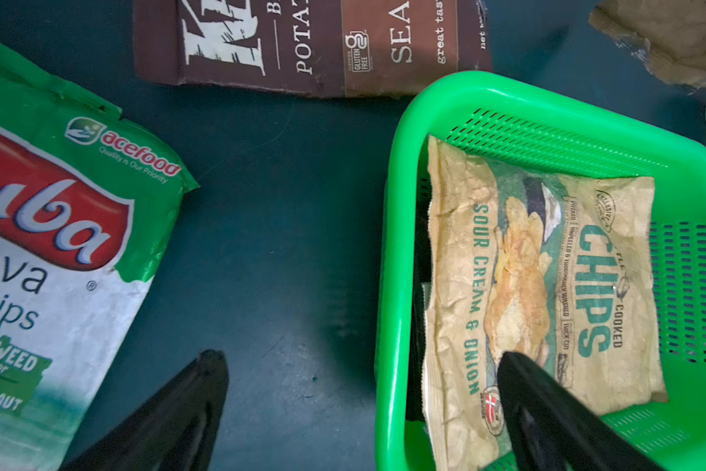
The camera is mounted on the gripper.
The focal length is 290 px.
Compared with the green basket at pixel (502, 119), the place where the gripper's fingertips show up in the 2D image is lower.
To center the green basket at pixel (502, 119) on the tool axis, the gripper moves 10 cm to the right and 4 cm up.
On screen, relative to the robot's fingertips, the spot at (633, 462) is lower.
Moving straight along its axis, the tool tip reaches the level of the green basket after 15 cm.
